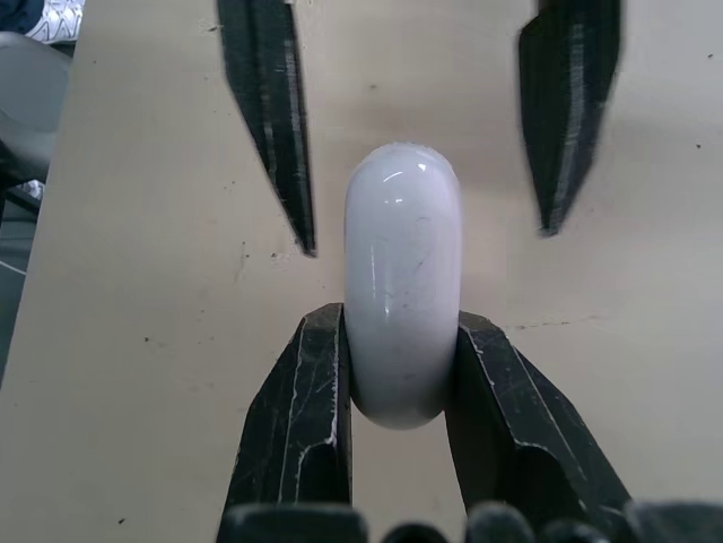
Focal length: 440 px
Check the photo: how much farther is the spot at pixel [419, 118] than the white case at [400, 259]? (Unit: millimeters) Just the number. -> 84
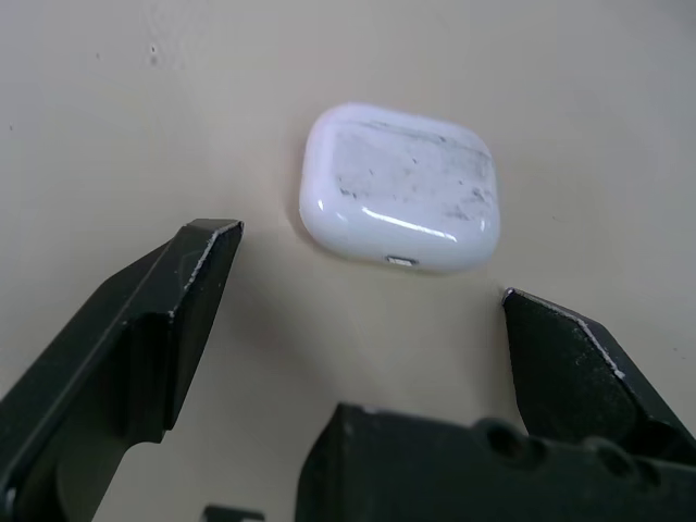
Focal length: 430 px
Check the photo: how much farther is the spot at pixel [256, 251] than the spot at pixel [610, 375]? (Unit: millimeters) Just the number. -> 29
